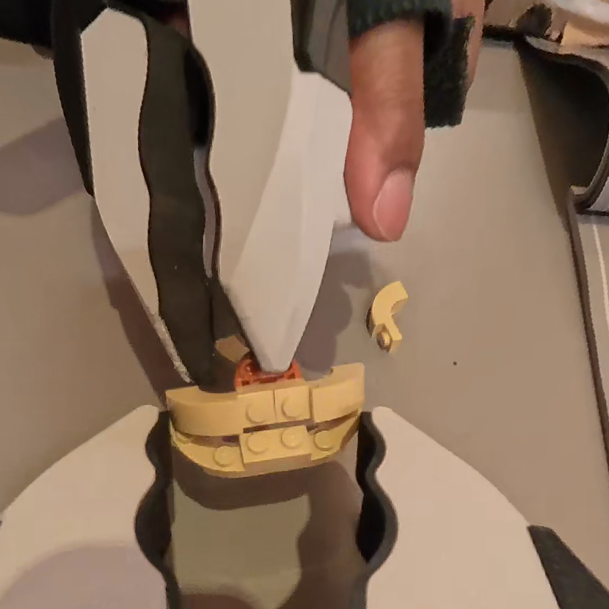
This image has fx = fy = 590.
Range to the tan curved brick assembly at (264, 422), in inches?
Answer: The depth is 5.0 inches.
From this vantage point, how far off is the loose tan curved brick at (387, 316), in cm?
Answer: About 21.1 centimetres.
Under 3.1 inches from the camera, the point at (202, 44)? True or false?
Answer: False
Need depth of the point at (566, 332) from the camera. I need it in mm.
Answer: Depth: 224 millimetres.
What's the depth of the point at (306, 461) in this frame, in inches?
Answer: 5.2 inches from the camera.
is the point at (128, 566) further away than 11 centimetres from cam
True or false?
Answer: False
